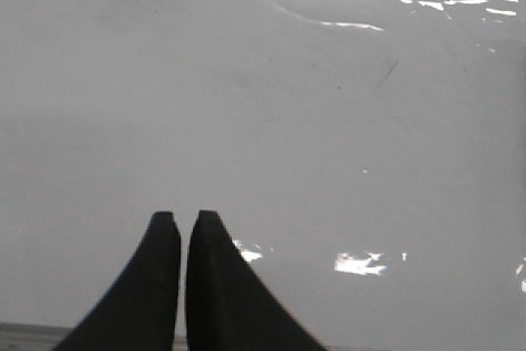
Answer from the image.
To be in line with the board at (55, 74), the fingertips should slide 2.3 inches to the left.
To be level with the board at (55, 74), the gripper must still advance 5.6 inches.
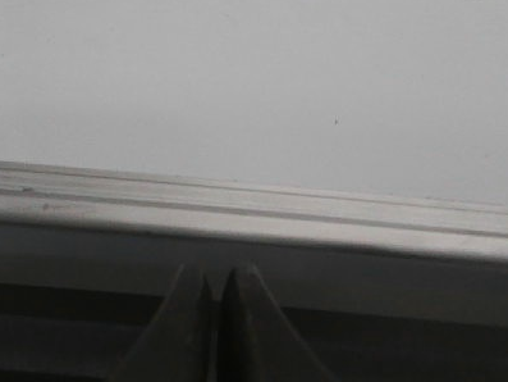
To be in line with the whiteboard at (65, 16), the fingertips should slide 2.0 inches to the left.
To be level with the whiteboard at (65, 16), the gripper must still advance 4.7 inches.
